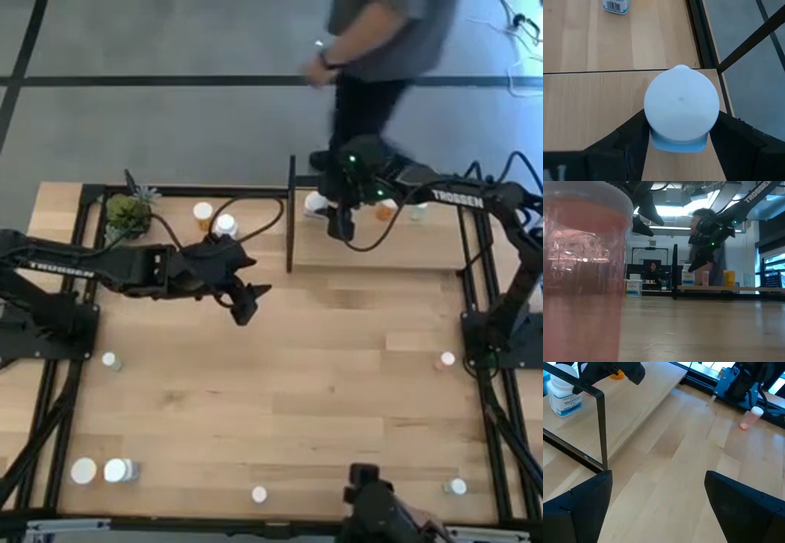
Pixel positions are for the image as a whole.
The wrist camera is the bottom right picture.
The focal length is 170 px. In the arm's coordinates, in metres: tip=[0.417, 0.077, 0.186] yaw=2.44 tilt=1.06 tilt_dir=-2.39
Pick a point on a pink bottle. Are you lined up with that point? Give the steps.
Pink bottle: pixel (749, 418)
Where the gripper would land if lowered straight down: (626, 542)
Offset right in the image: about 0.292 m
Offset up in the image: about 0.283 m
Image right, in the arm's axes = (cos(yaw), sin(yaw)) = (cos(2.44), sin(2.44)) = (-0.764, 0.645)
Image up, in the arm's axes = (-sin(yaw), cos(yaw)) = (-0.645, -0.764)
Move = offset right * image right + offset up * image up = 0.292 * (-0.764, 0.645) + 0.283 * (-0.645, -0.764) = (-0.406, -0.028) m
Target = tip + move = (0.417, 0.077) + (-0.406, -0.028) = (0.011, 0.049) m
Distance to move = sqrt((-0.406)^2 + (-0.028)^2) = 0.407 m
Lined up (within 0.02 m)? 0.407 >= 0.02, so no
